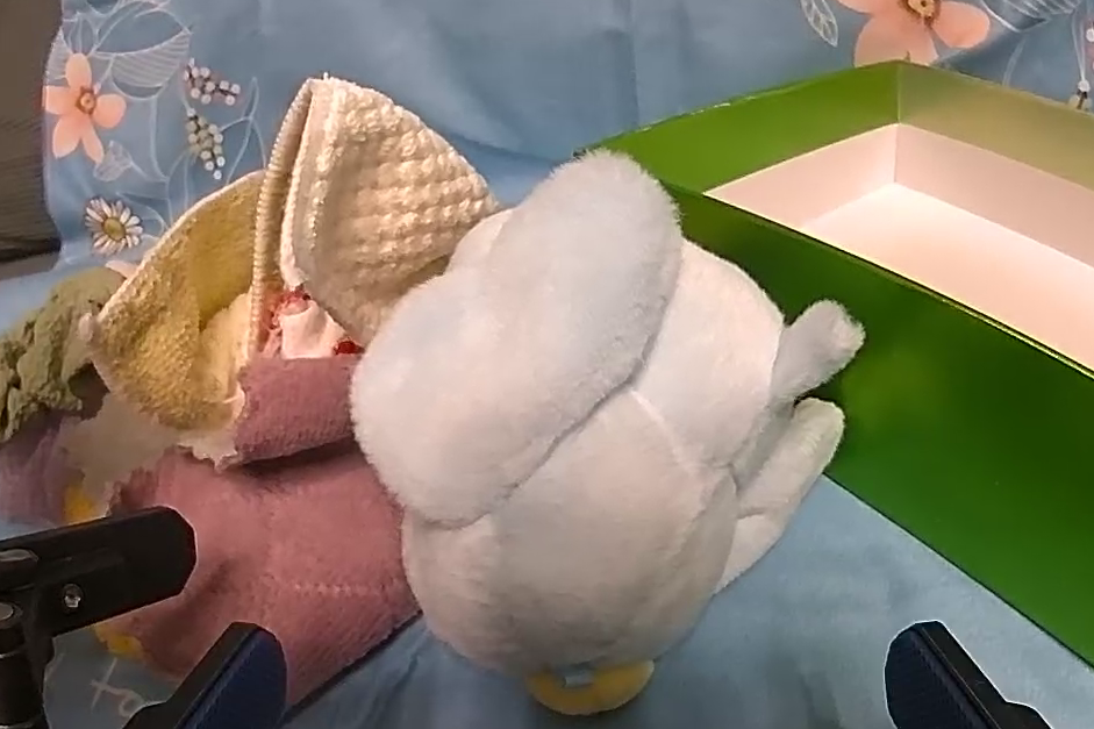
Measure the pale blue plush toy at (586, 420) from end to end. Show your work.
Real size ≈ 9.5 cm
Opposite edges: (436, 636), (705, 251)
Apparent size = √((705 - 436)² + (636 - 251)²) = 470 px
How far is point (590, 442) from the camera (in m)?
0.122
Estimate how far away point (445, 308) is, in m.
0.136
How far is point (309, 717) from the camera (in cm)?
15.9
